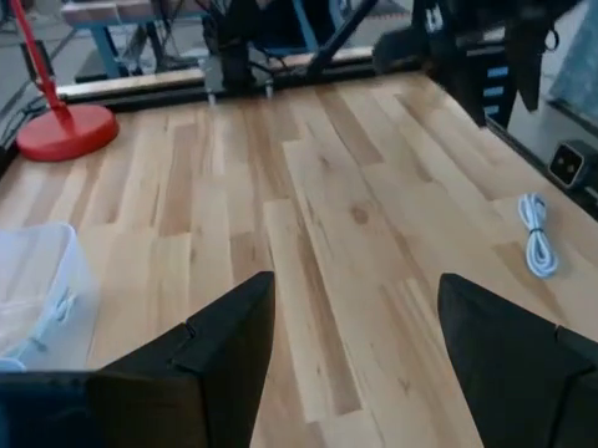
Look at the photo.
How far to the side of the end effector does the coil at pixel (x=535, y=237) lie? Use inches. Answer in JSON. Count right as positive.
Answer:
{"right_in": 8.2}
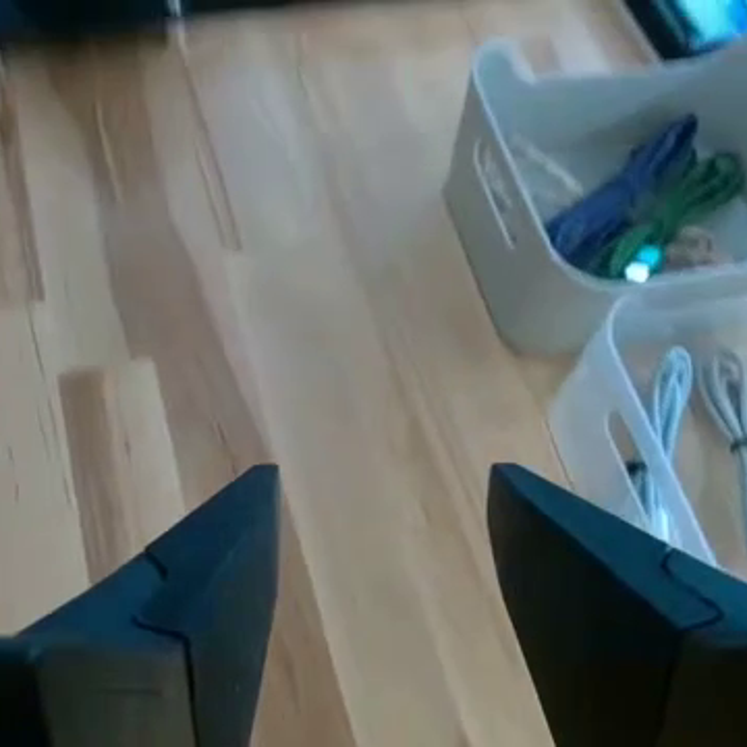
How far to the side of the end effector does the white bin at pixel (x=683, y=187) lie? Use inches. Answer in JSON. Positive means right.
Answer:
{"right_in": 7.1}
